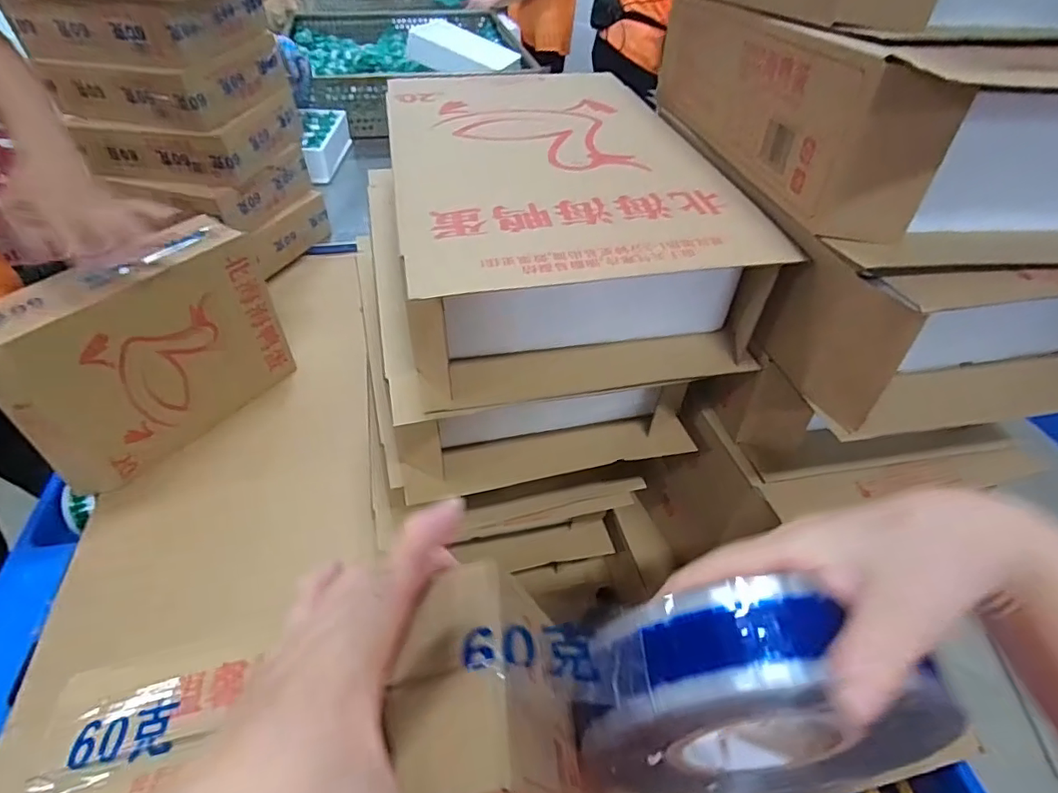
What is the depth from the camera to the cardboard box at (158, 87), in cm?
96.4
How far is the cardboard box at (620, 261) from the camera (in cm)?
46.5
